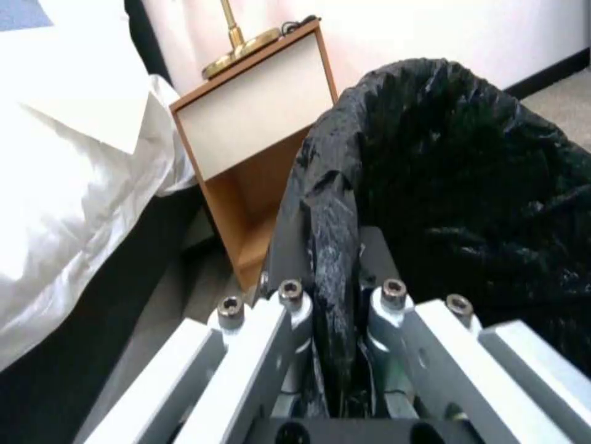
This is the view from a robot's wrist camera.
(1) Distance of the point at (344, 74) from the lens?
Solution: 1.032 meters
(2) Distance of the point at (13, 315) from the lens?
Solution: 0.313 meters
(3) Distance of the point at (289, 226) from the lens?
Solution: 0.123 meters
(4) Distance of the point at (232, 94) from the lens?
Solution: 0.730 meters
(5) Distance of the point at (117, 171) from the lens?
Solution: 0.516 meters
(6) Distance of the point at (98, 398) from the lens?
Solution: 0.452 meters
